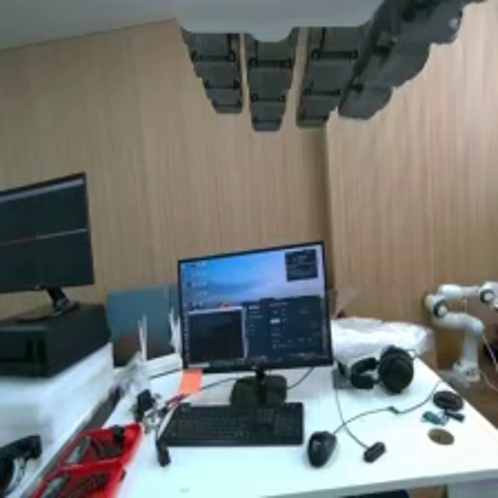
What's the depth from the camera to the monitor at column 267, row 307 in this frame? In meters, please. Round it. 1.08 m
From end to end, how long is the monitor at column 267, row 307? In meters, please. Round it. 0.54 m
